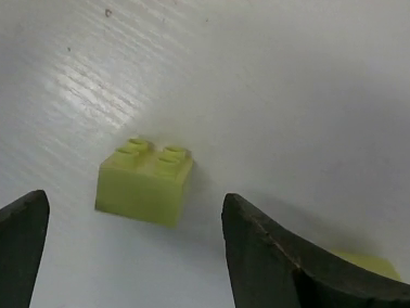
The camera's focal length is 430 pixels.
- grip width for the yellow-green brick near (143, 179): 3.3 cm
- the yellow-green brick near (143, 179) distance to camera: 15.5 cm
